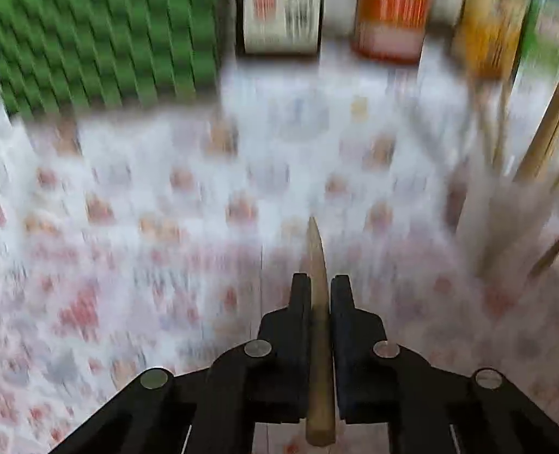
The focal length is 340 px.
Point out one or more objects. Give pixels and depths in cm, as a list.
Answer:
- patterned tabletop (127, 215): 28.8 cm
- single chopstick (319, 324): 10.4 cm
- white holder (497, 225): 24.2 cm

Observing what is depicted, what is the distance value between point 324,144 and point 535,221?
0.641 feet

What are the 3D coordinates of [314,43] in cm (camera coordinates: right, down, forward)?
(2.6, -14.6, 23.8)

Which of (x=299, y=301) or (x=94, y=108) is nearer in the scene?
(x=299, y=301)

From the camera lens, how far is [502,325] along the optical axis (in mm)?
224

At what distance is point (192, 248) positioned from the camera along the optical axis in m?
0.303

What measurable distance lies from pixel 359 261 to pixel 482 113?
0.587ft

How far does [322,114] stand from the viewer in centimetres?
24.9

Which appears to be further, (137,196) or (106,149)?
(137,196)

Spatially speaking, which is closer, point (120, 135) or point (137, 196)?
point (120, 135)

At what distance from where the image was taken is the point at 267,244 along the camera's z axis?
0.308 m

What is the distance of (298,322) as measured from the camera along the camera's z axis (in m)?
0.094

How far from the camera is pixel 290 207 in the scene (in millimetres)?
305

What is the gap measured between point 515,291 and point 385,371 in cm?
26.3

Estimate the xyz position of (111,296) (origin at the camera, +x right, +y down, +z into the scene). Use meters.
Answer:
(-0.142, 0.060, 0.253)

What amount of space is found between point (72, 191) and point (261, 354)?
0.880 ft

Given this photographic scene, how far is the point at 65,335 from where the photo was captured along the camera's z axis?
0.712 feet

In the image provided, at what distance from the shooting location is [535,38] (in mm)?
233
